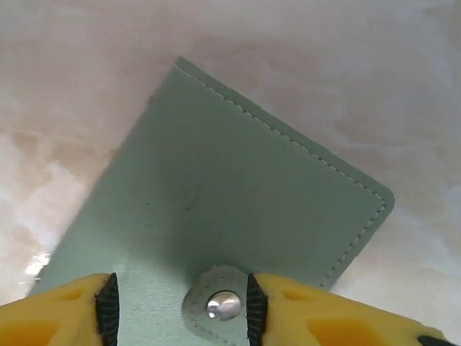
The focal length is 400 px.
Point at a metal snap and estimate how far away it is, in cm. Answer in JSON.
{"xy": [223, 304], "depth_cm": 11.9}
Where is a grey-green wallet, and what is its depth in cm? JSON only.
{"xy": [233, 188], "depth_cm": 11.9}
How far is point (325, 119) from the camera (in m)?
0.13
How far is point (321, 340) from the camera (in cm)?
7.0
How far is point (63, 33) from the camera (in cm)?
13.8
